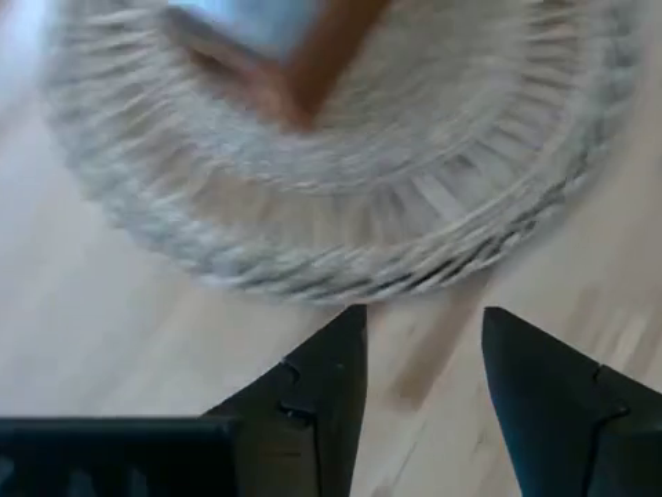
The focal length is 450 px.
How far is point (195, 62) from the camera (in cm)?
28.8
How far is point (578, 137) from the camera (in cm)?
27.3
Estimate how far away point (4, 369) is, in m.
0.263
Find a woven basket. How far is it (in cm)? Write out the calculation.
Location: (356, 213)
Opposite edges: (68, 151), (607, 151)
Size in the image = 607 - 68 = 539 px
Real size ≈ 34.1 cm
Depth = focal length * real size / size in the image = 450 * 34.1 / 539 = 28.5 cm
